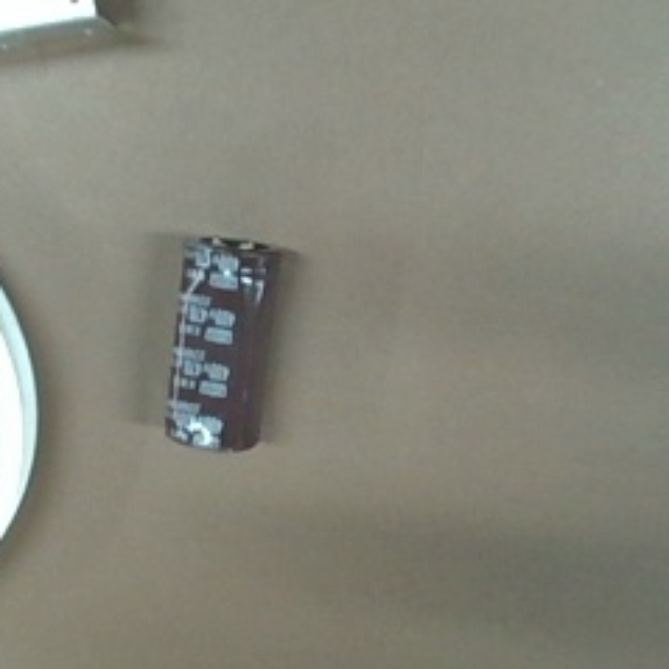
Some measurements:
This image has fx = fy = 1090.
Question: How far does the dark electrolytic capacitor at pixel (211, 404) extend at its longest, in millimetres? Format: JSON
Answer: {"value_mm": 63}

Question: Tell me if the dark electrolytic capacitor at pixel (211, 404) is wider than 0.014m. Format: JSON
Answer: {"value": true}

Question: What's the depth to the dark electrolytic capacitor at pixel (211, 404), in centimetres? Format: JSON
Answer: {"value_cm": 32.4}

